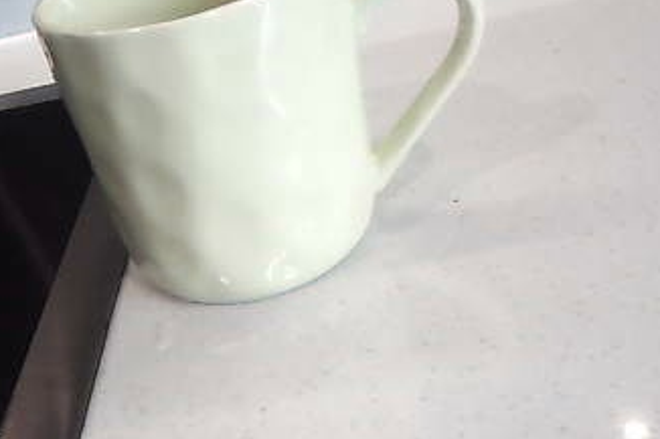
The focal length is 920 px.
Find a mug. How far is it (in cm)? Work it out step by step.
Location: (223, 120)
Edges: (94, 168), (482, 8)
Size in pixels = √((482 − 94)² + (168 − 8)²) = 420 px
Real size ≈ 12.3 cm
Depth = focal length × real size ÷ size in pixels = 920 × 12.3 ÷ 420 = 26.9 cm
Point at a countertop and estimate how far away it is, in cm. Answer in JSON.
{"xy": [517, 401], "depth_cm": 22.4}
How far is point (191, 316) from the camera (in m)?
0.286
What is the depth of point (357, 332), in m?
0.260
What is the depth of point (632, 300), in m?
0.245
